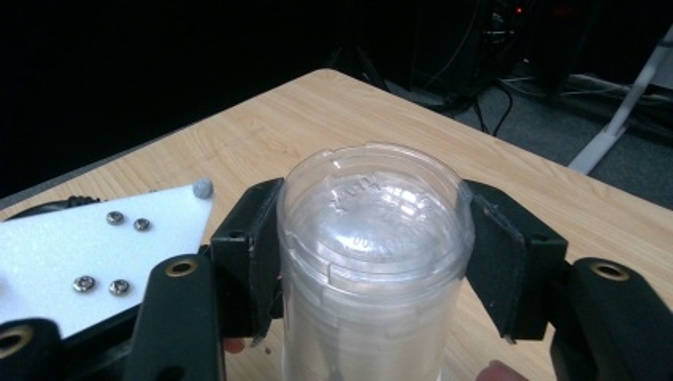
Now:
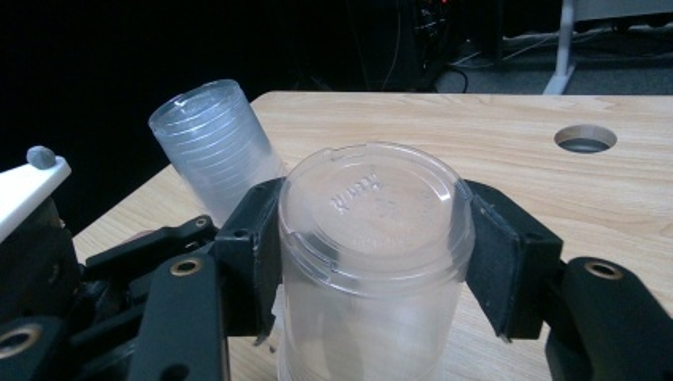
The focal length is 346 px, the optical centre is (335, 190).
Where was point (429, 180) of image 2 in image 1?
moved
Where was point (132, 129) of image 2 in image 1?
[153, 43]
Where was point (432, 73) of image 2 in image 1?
[480, 84]
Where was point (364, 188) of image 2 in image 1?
moved
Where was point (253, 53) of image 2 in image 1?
out of view
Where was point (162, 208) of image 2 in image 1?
[175, 184]
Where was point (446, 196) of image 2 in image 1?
moved
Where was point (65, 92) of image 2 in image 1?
out of view
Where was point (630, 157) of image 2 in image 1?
out of view
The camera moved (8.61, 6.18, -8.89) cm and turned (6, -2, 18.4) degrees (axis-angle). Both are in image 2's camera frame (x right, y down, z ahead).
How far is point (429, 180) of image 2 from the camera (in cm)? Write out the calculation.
Same point in image 1: it moved, so can't triangulate
Depth by eye ~ 9.5 cm
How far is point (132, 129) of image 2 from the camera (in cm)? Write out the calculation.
Same point in image 1: (153, 43)
Lens distortion: small
With the camera's turn undone = (153, 43) rotated by (-6, 2, -18.4) degrees = (143, 145)
Disparity in y = 145 - 129 = 16 px
Pixels from centre = 145 - 190 = -45 px
Depth = (focal length * move down - pixels from centre * move ahead) / disparity = (346 * 6.18 - (-45) * (-8.89)) / 16 = (2138.28 - 400.05) / 16 = 1738.23 / 16 = 108.6 cm
